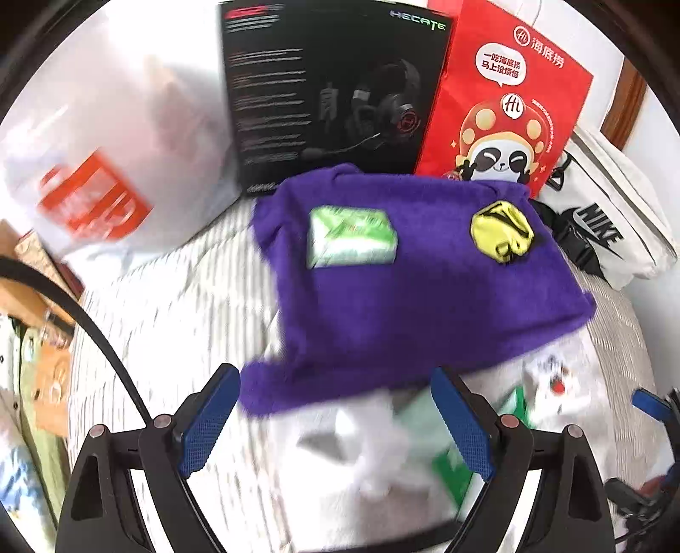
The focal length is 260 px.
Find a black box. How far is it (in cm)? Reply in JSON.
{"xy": [329, 81], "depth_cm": 18.0}
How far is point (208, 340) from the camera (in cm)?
20.3
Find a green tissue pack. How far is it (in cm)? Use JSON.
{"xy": [343, 235], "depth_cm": 22.8}
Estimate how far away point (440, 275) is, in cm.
24.2
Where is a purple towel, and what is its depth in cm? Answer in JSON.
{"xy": [360, 327], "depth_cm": 21.1}
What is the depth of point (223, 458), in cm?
15.5
